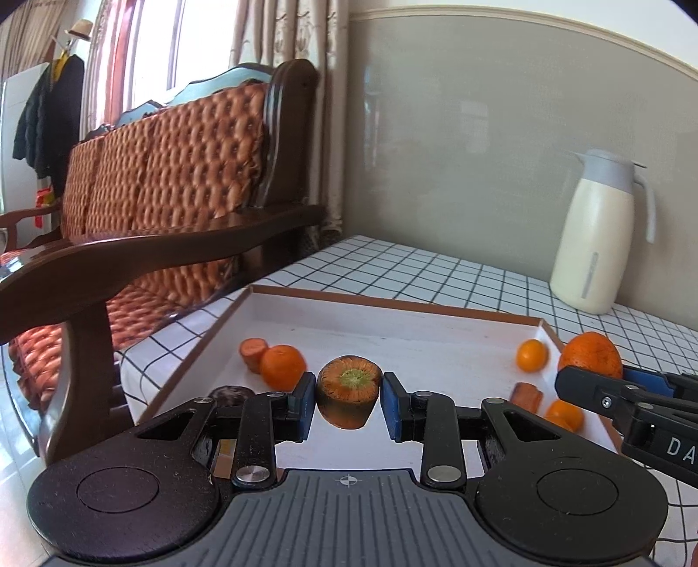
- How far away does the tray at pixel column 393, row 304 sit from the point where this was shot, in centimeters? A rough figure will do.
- 34 centimeters.
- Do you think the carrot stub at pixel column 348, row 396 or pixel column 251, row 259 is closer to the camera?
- The carrot stub at pixel column 348, row 396.
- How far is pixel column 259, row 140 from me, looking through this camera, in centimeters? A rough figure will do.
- 58 centimeters.
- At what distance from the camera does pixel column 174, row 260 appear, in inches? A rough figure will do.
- 15 inches.
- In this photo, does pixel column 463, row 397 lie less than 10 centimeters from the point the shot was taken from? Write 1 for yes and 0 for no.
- 0
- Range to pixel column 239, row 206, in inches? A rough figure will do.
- 24 inches.
